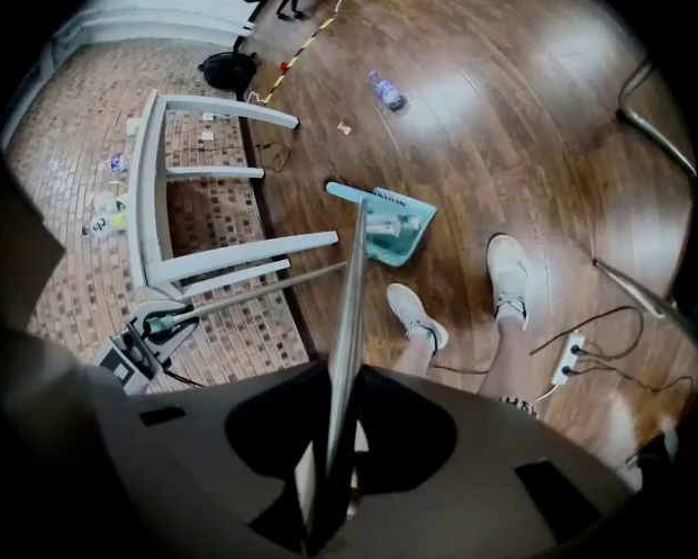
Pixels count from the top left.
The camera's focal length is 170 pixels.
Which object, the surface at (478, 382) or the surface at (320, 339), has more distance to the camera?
It would be the surface at (320, 339).
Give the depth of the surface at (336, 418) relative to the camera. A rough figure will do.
Approximately 8 cm.
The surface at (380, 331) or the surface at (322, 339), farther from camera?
The surface at (322, 339) sits farther back.
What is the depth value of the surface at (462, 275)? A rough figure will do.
About 51 cm from the camera.
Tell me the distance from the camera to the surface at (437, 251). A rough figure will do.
I'd say 54 cm.
